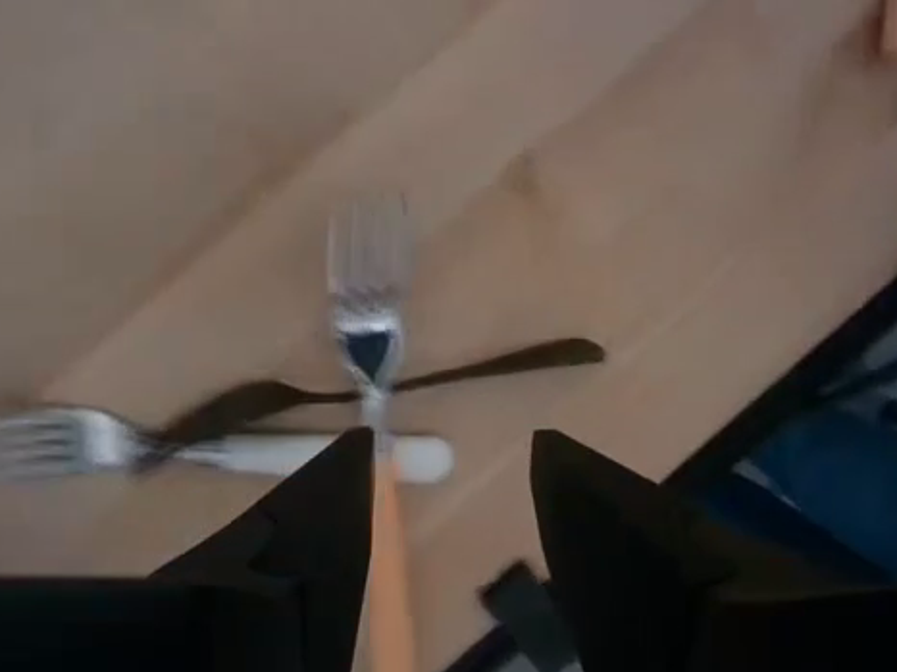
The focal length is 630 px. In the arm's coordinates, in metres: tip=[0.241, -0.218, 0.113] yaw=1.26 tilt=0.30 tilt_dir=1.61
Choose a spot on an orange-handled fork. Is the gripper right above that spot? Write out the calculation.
Orange-handled fork: at (368, 270)
Where the gripper would land: (335, 323)
Offset right in the image ≈ 0.013 m
Offset up in the image ≈ 0.019 m
Image right, in the arm's axes = (cos(yaw), sin(yaw)) = (cos(1.26), sin(1.26)) = (0.306, 0.952)
Image up, in the arm's axes = (-sin(yaw), cos(yaw)) = (-0.952, 0.306)
Move = offset right · image right + offset up · image up = 0.013 · (0.306, 0.952) + 0.019 · (-0.952, 0.306) = (-0.014, 0.018) m
Goal = tip + move = (0.241, -0.218) + (-0.014, 0.018) = (0.227, -0.200) m
Length of the move = √((-0.014)² + 0.018²) = 0.023 m
Lined up (within 0.02 m)? 0.023 ≥ 0.02, so no
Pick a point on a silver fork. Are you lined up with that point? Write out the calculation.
Silver fork: at (101, 443)
Where the gripper would land: (335, 323)
Offset right in the image ≈ -0.084 m
Offset up in the image ≈ -0.040 m
Image right, in the arm's axes = (cos(yaw), sin(yaw)) = (cos(1.26), sin(1.26)) = (0.306, 0.952)
Image up, in the arm's axes = (-sin(yaw), cos(yaw)) = (-0.952, 0.306)
Move = offset right · image right + offset up · image up = -0.084 · (0.306, 0.952) + (-0.040) · (-0.952, 0.306) = (0.012, -0.092) m
Goal = tip + move = (0.241, -0.218) + (0.012, -0.092) = (0.253, -0.310) m
Length of the move = √(0.012² + (-0.092)²) = 0.093 m
Lined up (within 0.02 m)? 0.093 ≥ 0.02, so no
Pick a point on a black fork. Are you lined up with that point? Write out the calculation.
Black fork: at (559, 355)
Where the gripper would land: (335, 323)
Offset right in the image ≈ 0.091 m
Offset up in the image ≈ -0.018 m
Image right, in the arm's axes = (cos(yaw), sin(yaw)) = (cos(1.26), sin(1.26)) = (0.306, 0.952)
Image up, in the arm's axes = (-sin(yaw), cos(yaw)) = (-0.952, 0.306)
Move = offset right · image right + offset up · image up = 0.091 · (0.306, 0.952) + (-0.018) · (-0.952, 0.306) = (0.045, 0.081) m
Goal = tip + move = (0.241, -0.218) + (0.045, 0.081) = (0.286, -0.137) m
Length of the move = √(0.045² + 0.081²) = 0.093 m
Lined up (within 0.02 m)? 0.093 ≥ 0.02, so no
